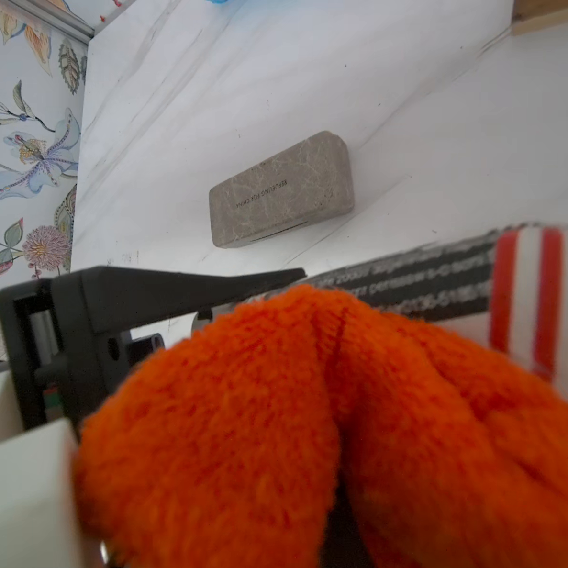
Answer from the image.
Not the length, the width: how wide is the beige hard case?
~2.8 in.
